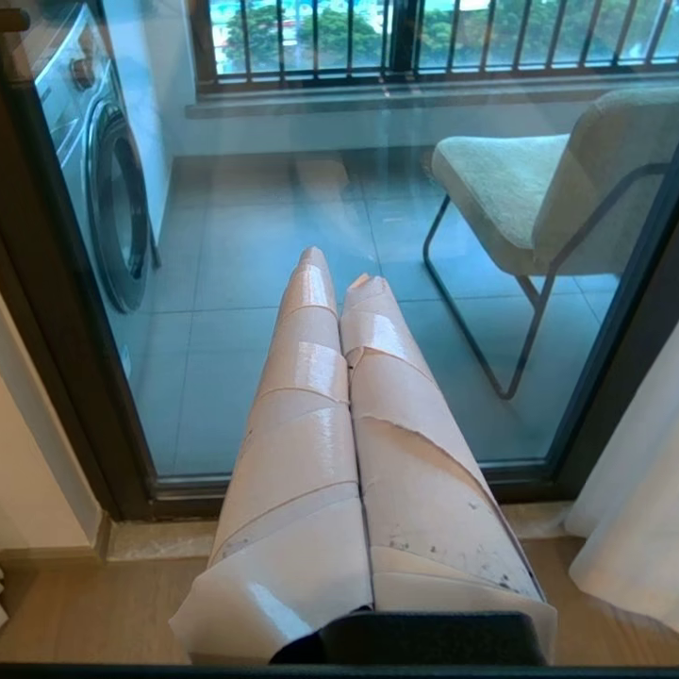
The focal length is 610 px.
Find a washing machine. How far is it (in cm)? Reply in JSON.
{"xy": [76, 67], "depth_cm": 71.7}
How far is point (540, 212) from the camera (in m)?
0.879
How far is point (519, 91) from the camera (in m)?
0.749
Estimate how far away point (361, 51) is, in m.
0.711
